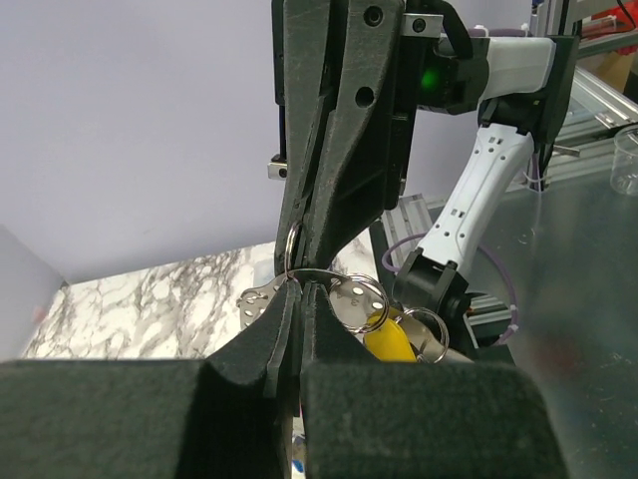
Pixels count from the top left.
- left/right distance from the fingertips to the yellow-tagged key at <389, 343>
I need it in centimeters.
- From here, 3.1 cm to the right.
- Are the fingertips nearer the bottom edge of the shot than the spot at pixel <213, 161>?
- Yes.
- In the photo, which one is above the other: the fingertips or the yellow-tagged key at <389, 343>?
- The fingertips appear above the yellow-tagged key at <389, 343> in the photo.
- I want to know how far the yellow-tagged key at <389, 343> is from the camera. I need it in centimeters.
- That's 14.0 cm.
